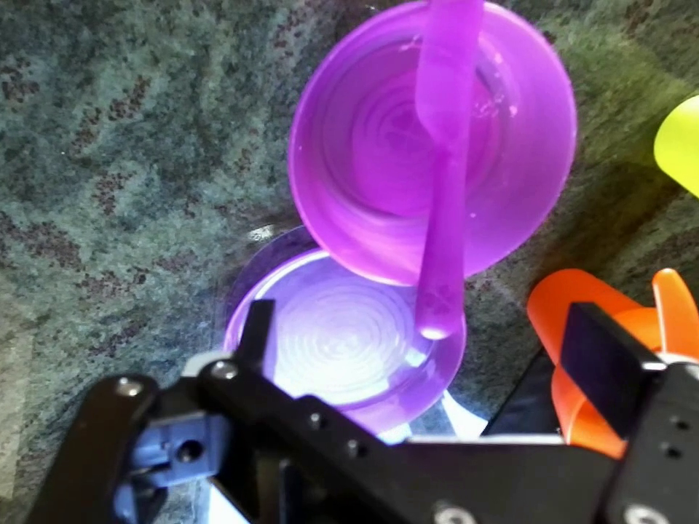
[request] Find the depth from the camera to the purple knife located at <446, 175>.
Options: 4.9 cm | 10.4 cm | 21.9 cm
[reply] 21.9 cm
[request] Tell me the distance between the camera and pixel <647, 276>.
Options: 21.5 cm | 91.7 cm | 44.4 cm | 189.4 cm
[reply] 44.4 cm
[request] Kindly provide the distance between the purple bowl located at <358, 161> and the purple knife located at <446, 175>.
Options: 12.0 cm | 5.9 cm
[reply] 5.9 cm
